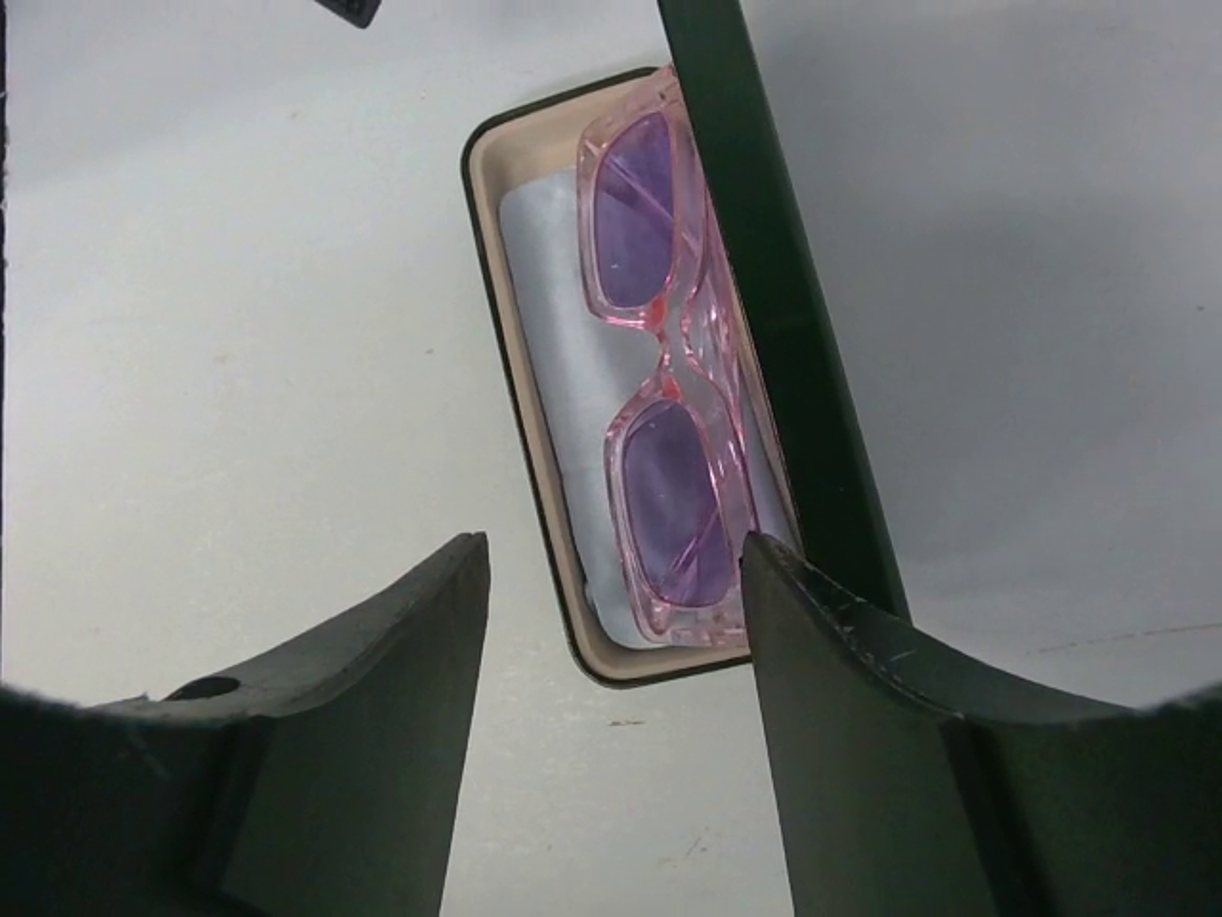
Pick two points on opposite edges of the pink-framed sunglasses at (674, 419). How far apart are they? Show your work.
Physical size ≈ 14.8 cm
Edges: (634, 88), (702, 644)
Size in pixels = √((702 - 634)² + (644 - 88)²) = 560 px
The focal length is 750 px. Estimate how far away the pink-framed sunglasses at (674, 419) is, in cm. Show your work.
Depth = focal length · physical size / size in pixels = 750 · 14.8 / 560 = 19.8 cm
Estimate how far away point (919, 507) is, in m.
0.197
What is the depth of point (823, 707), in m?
0.091
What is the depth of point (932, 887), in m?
0.066
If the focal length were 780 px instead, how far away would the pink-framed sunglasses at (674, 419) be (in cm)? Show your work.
Depth = focal length · physical size / size in pixels = 780 · 14.8 / 560 = 20.6 cm
